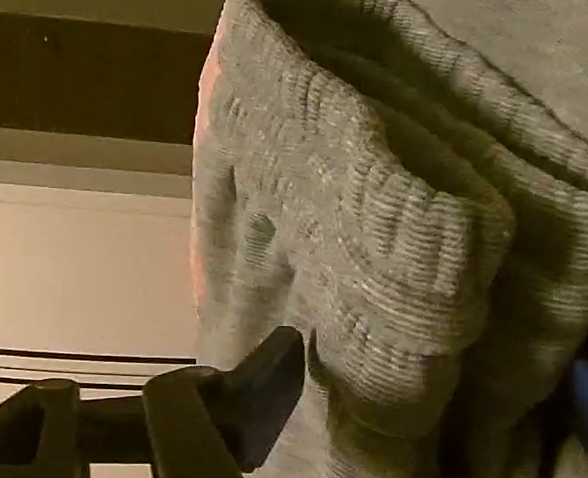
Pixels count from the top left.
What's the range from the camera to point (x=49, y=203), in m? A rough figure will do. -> 1.56 m.
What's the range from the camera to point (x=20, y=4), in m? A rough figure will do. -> 2.36 m.
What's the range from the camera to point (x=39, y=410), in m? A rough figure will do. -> 0.09 m.
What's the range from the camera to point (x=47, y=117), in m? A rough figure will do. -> 2.96 m.
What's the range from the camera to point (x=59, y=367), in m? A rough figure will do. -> 1.39 m.
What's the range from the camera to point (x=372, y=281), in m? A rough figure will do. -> 0.11 m.
